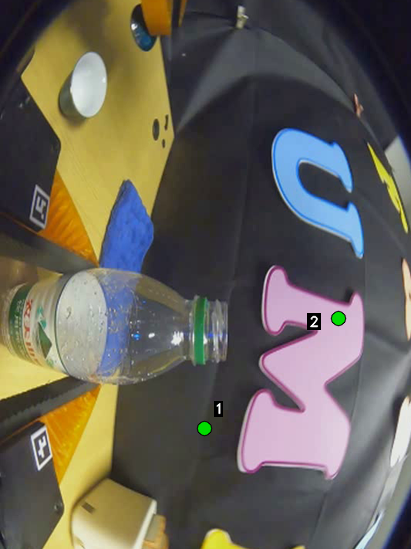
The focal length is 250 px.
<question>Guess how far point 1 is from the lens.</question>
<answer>approx. 500 mm</answer>
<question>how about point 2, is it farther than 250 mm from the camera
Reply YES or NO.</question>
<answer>YES</answer>
